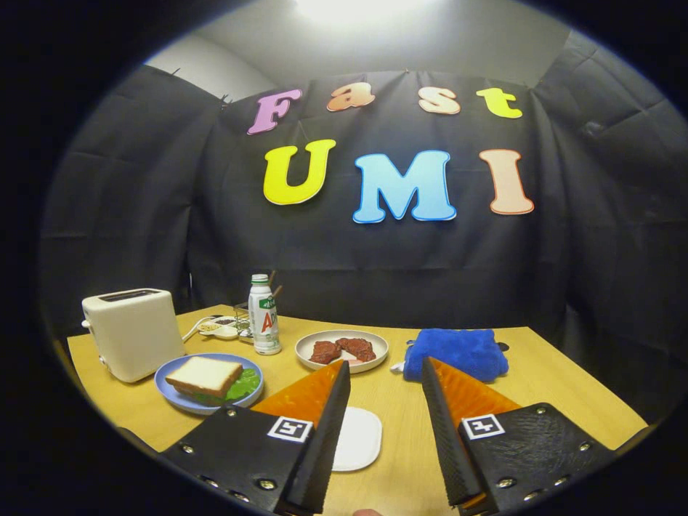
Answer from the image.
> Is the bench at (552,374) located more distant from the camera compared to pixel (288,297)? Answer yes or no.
no
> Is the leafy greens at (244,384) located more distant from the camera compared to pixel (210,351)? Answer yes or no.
no
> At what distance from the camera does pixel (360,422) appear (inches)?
10.0 in or so.
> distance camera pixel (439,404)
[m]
The depth is 0.079 m.
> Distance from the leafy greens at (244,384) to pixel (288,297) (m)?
~0.577 m
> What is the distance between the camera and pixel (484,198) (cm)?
67.6 cm from the camera.
